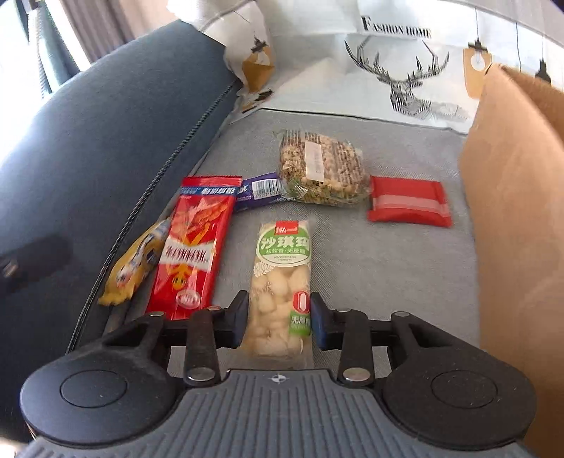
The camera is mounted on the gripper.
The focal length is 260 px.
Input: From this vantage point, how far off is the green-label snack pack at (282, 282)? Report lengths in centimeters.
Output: 13.5 centimeters
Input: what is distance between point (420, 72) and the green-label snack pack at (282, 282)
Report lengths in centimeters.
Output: 44.1 centimeters
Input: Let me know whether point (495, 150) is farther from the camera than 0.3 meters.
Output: nope
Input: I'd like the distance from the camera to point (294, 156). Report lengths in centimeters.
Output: 21.7 centimeters
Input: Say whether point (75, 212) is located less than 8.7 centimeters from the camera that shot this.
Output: nope
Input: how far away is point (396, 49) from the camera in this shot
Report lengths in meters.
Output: 0.334 meters
